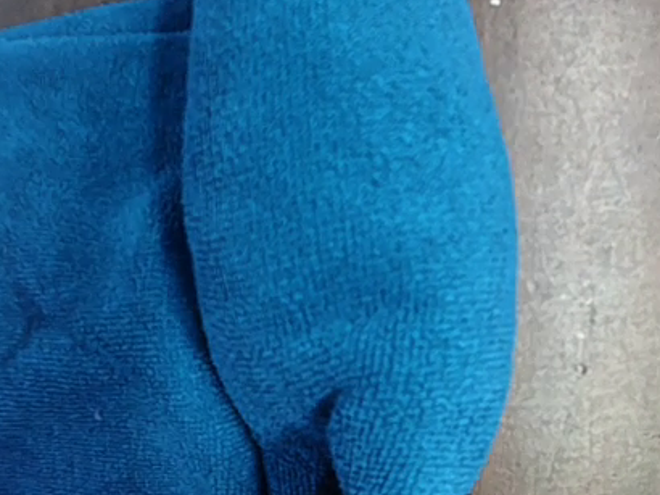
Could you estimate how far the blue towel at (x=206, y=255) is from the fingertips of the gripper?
5.4 centimetres
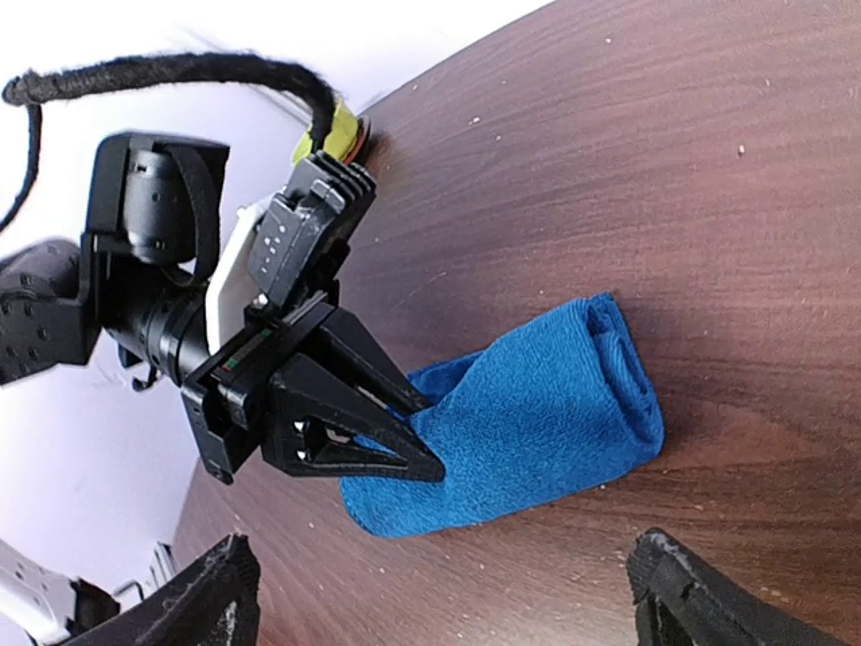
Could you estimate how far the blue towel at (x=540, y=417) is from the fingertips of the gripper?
7.1 centimetres
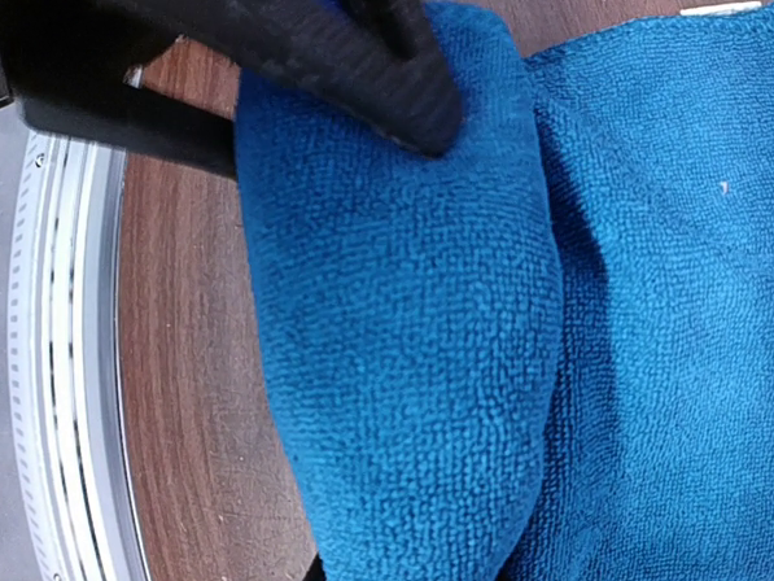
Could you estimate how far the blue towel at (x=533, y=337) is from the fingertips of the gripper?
6.1 centimetres
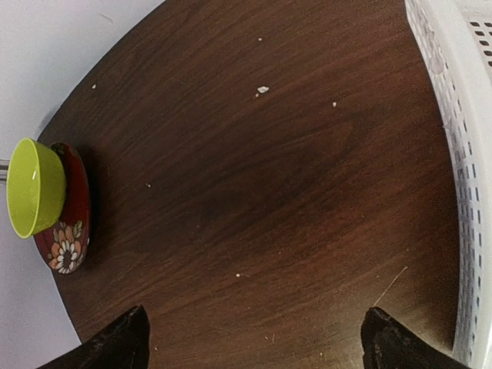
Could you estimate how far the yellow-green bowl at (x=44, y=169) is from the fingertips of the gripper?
25.0 centimetres
